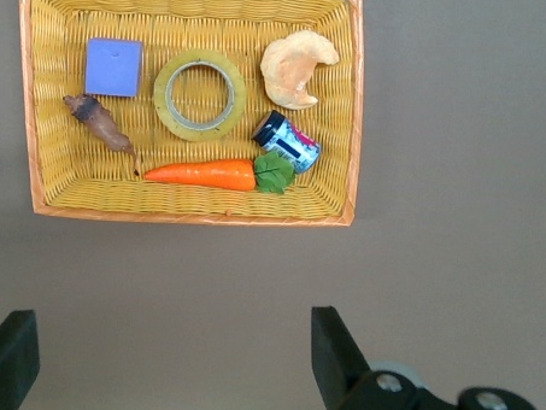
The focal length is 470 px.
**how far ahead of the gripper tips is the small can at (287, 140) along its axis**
41.2 cm more.

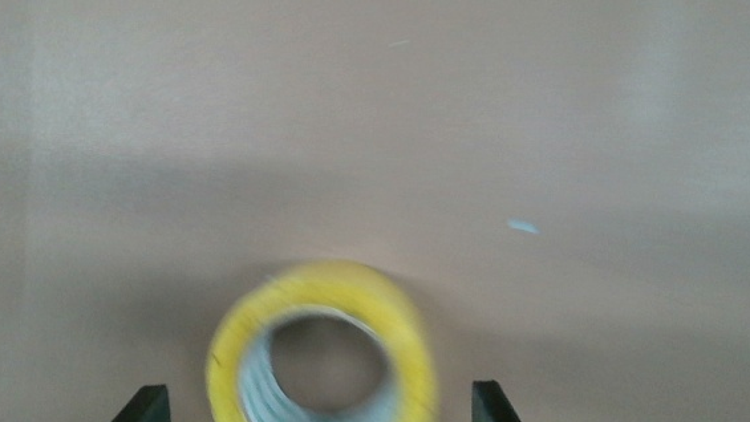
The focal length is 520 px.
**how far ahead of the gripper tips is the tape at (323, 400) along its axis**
12.5 cm more.

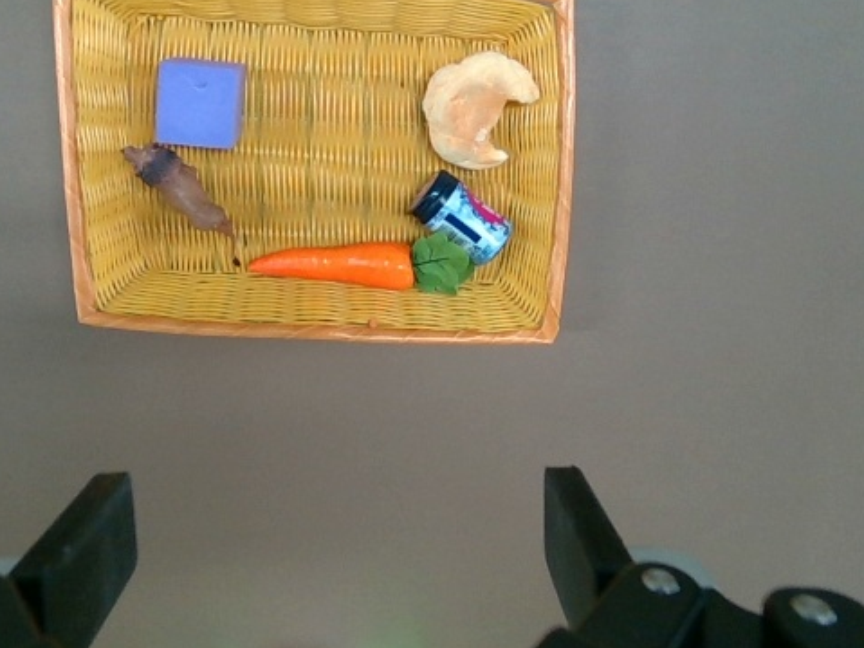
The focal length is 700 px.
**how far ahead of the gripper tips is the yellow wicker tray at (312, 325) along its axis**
40.3 cm more.

